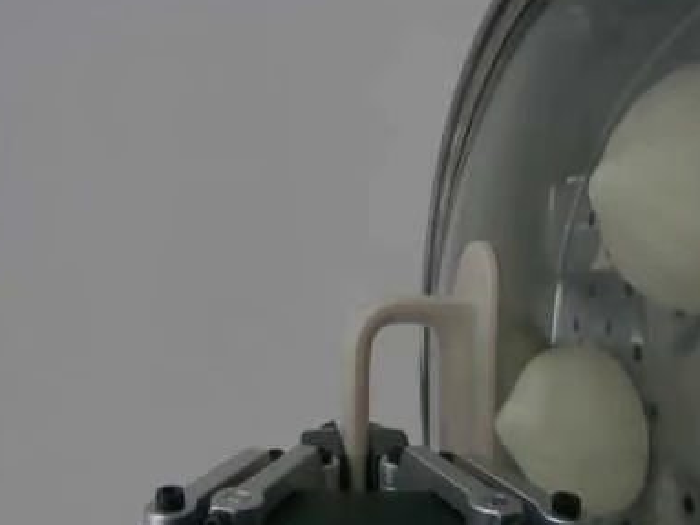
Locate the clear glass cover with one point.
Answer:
(530, 149)

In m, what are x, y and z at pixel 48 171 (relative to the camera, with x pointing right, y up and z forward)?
(-0.238, 0.072, 0.467)

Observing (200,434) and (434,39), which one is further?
(434,39)

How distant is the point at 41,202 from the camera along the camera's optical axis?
0.465 m

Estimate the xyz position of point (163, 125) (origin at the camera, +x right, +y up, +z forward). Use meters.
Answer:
(-0.150, 0.109, 0.480)

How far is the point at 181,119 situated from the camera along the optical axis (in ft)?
1.581

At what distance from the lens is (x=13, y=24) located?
0.469 metres

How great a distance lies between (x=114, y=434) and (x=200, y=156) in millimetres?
229

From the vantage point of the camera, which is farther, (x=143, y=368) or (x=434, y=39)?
(x=434, y=39)

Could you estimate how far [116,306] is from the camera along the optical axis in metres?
0.466

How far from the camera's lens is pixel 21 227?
462mm

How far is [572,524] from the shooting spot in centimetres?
14.9

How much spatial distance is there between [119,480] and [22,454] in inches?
3.04

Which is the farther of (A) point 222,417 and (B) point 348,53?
(B) point 348,53

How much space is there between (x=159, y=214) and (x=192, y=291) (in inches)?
2.62

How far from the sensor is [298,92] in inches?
19.48

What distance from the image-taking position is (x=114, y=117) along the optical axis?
18.71 inches

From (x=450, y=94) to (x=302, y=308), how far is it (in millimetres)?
217
